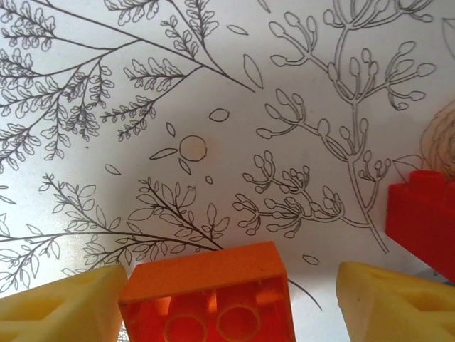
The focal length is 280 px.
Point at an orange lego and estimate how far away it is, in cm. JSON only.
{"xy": [207, 296], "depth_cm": 8.4}
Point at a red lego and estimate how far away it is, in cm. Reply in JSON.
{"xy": [423, 221], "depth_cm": 8.6}
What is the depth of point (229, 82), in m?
0.088
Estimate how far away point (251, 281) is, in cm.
7.9
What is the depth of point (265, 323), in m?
0.083
